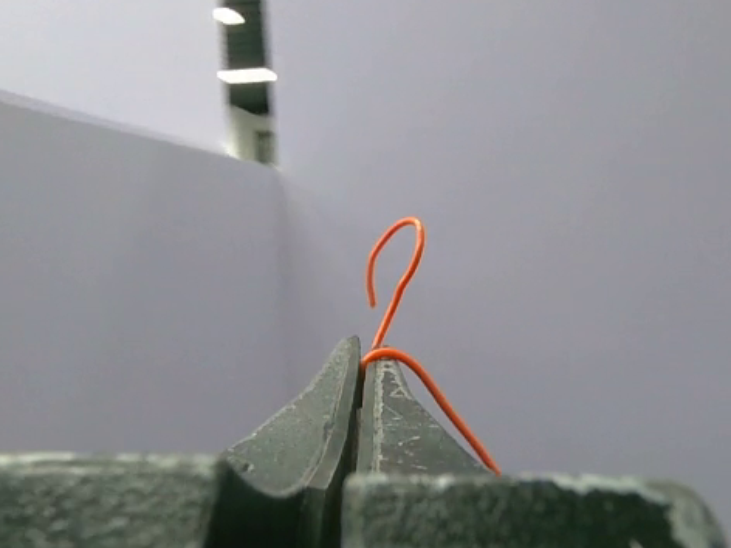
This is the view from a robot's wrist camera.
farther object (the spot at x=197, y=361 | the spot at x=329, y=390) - The spot at x=197, y=361.
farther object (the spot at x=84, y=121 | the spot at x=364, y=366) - The spot at x=84, y=121.
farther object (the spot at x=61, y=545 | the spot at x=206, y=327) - The spot at x=206, y=327.
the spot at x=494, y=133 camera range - 71.6 cm.
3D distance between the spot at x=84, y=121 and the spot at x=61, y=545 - 49.5 cm.
